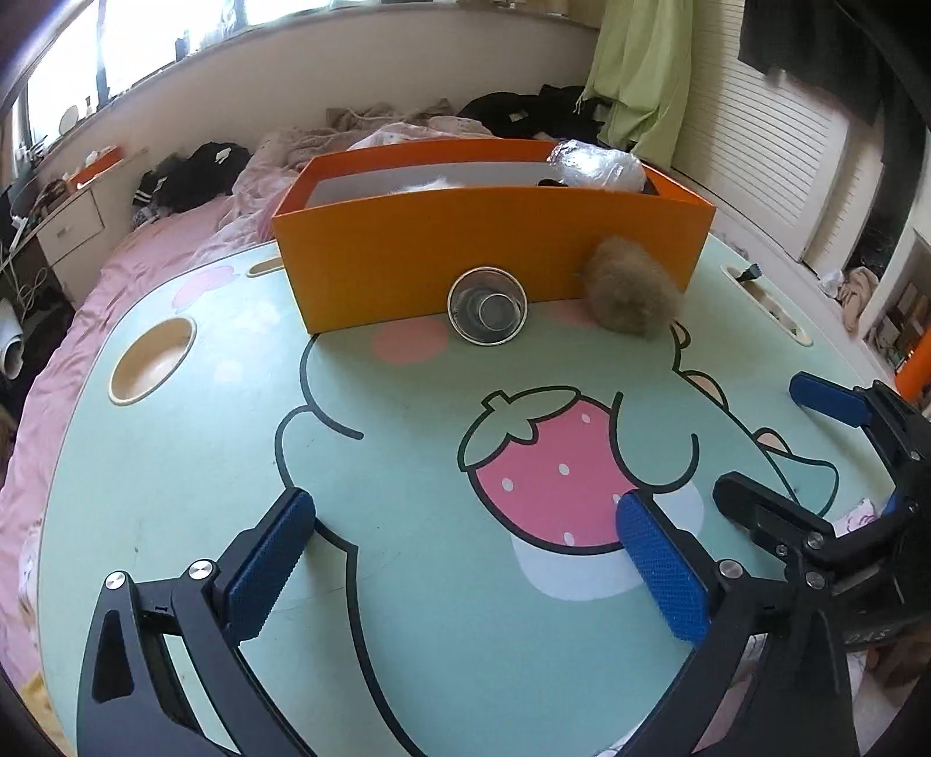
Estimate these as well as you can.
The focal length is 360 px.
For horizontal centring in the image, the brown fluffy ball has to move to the left.
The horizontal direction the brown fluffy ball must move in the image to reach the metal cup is left.
